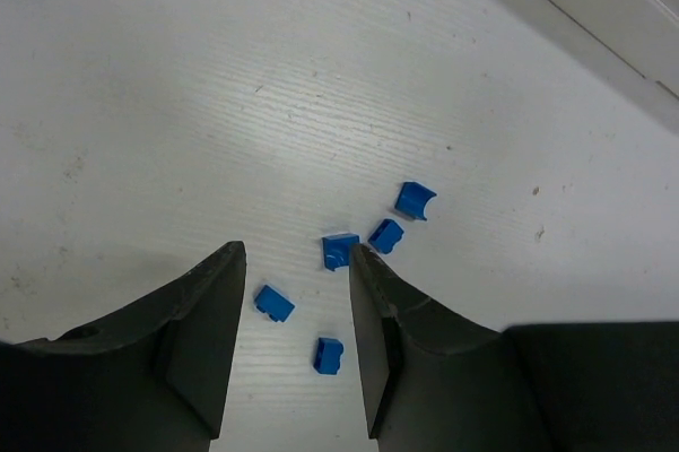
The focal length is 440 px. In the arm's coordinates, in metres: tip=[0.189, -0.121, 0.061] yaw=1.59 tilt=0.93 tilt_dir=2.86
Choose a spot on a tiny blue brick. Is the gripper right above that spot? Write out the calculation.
Tiny blue brick: at (270, 303)
Where the gripper would land: (258, 235)
Gap right in the picture: about 0.004 m
Gap up in the picture: about -0.032 m
Picture right, in the arm's axes = (cos(yaw), sin(yaw)) = (cos(1.59), sin(1.59)) = (-0.019, 1.000)
Picture up, in the arm's axes = (-sin(yaw), cos(yaw)) = (-1.000, -0.019)
Move = gap right * picture right + gap up * picture up = 0.004 * (-0.019, 1.000) + (-0.032) * (-1.000, -0.019) = (0.032, 0.005) m
Goal = tip + move = (0.189, -0.121) + (0.032, 0.005) = (0.221, -0.116) m
Length of the move = sqrt(0.032^2 + 0.005^2) = 0.032 m
Lined up (within 0.02 m)? 0.032 >= 0.02, so no
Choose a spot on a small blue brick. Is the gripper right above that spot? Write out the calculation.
Small blue brick: at (336, 245)
Where the gripper would land: (258, 235)
Gap right in the picture: about 0.038 m
Gap up in the picture: about -0.007 m
Picture right, in the arm's axes = (cos(yaw), sin(yaw)) = (cos(1.59), sin(1.59)) = (-0.019, 1.000)
Picture up, in the arm's axes = (-sin(yaw), cos(yaw)) = (-1.000, -0.019)
Move = gap right * picture right + gap up * picture up = 0.038 * (-0.019, 1.000) + (-0.007) * (-1.000, -0.019) = (0.006, 0.038) m
Goal = tip + move = (0.189, -0.121) + (0.006, 0.038) = (0.195, -0.083) m
Length of the move = sqrt(0.006^2 + 0.038^2) = 0.038 m
Lined up (within 0.02 m)? 0.038 >= 0.02, so no
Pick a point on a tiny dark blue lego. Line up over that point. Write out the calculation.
Tiny dark blue lego: at (414, 196)
Where the gripper would land: (258, 235)
Gap right in the picture: about 0.083 m
Gap up in the picture: about 0.017 m
Picture right, in the arm's axes = (cos(yaw), sin(yaw)) = (cos(1.59), sin(1.59)) = (-0.019, 1.000)
Picture up, in the arm's axes = (-sin(yaw), cos(yaw)) = (-1.000, -0.019)
Move = gap right * picture right + gap up * picture up = 0.083 * (-0.019, 1.000) + 0.017 * (-1.000, -0.019) = (-0.019, 0.083) m
Goal = tip + move = (0.189, -0.121) + (-0.019, 0.083) = (0.170, -0.038) m
Length of the move = sqrt((-0.019)^2 + 0.083^2) = 0.085 m
Lined up before the move (within 0.02 m)? 0.085 >= 0.02, so no
